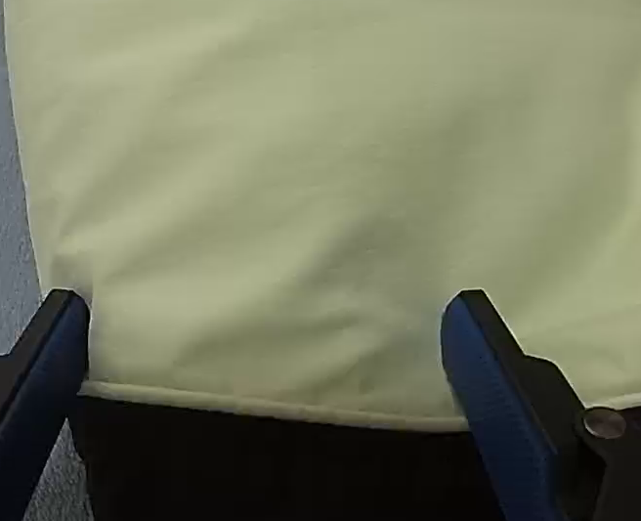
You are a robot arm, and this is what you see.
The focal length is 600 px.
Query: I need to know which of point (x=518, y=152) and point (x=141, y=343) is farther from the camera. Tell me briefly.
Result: That would be point (x=518, y=152).
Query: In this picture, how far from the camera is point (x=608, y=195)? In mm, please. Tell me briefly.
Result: It's 148 mm away.
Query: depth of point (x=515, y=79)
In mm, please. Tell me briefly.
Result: I'd say 152 mm.
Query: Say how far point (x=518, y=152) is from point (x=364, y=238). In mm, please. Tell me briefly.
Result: About 50 mm, straight-line.
